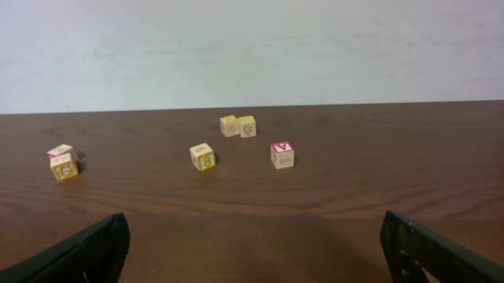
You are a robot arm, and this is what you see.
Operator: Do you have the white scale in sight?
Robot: no
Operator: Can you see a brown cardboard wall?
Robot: no
Operator: Give the pixel coordinates of a single pale cube.
Robot: (203, 157)
